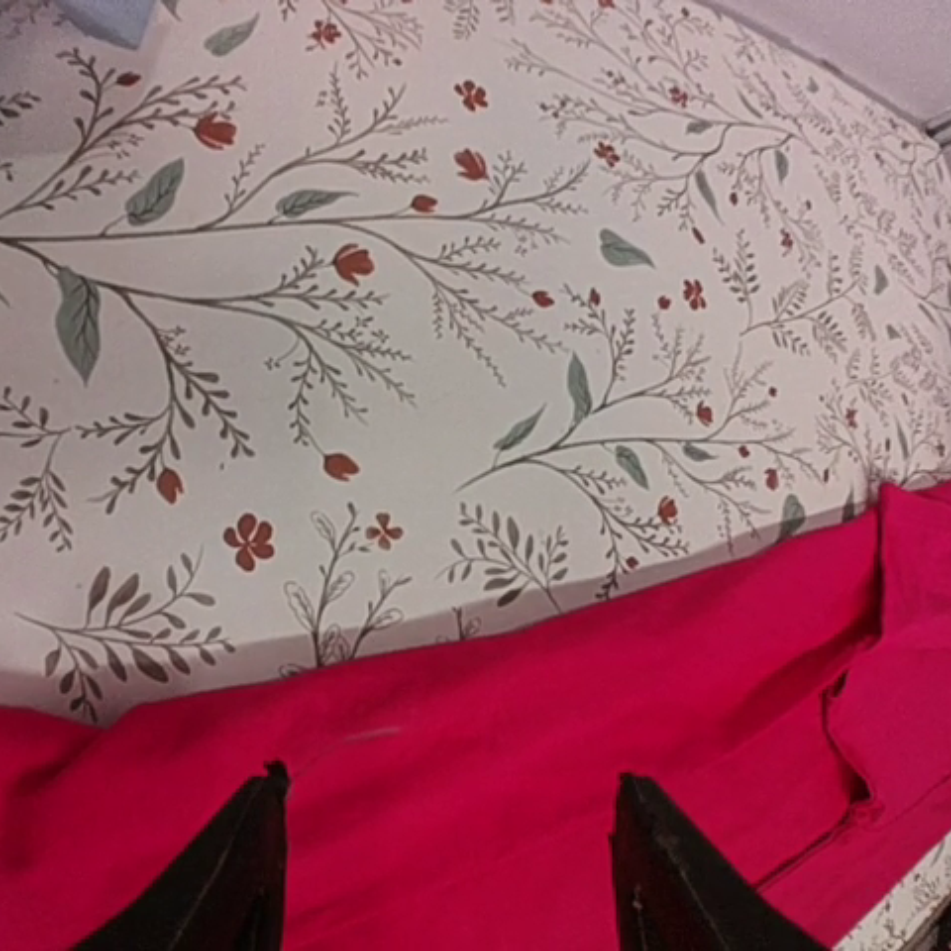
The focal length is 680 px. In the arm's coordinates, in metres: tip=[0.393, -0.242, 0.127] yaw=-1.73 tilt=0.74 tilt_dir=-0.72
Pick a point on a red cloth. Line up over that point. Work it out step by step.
Red cloth: at (514, 734)
Spot straight below the gripper: (294, 695)
Offset right in the picture ~ 0.073 m
Offset up in the picture ~ -0.018 m
Picture right, in the arm's axes = (cos(yaw), sin(yaw)) = (cos(-1.73), sin(-1.73)) = (-0.159, -0.987)
Picture up, in the arm's axes = (-sin(yaw), cos(yaw)) = (0.987, -0.159)
Move = offset right * picture right + offset up * picture up = 0.073 * (-0.159, -0.987) + (-0.018) * (0.987, -0.159) = (-0.029, -0.069) m
Target = tip + move = (0.393, -0.242) + (-0.029, -0.069) = (0.364, -0.311) m
Distance to move = sqrt((-0.029)**2 + (-0.069)**2) = 0.075 m
Already lined up (within 0.02 m)? 0.075 >= 0.02, so no
